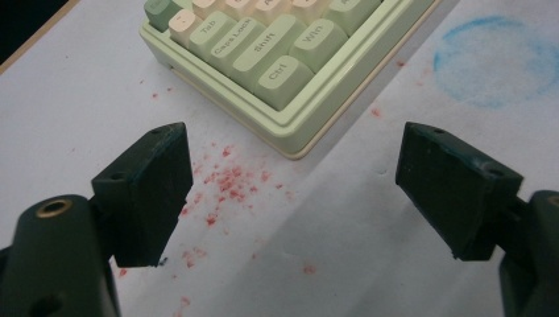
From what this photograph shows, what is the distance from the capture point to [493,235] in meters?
0.075
